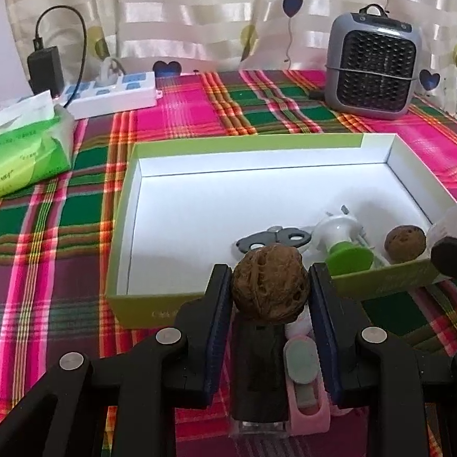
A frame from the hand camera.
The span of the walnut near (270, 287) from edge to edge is 2.6 centimetres.
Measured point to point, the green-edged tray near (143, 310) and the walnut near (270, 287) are 8.6 centimetres apart.
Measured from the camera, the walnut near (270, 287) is 10.3 centimetres away.
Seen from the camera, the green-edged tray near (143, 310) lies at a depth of 15.0 centimetres.
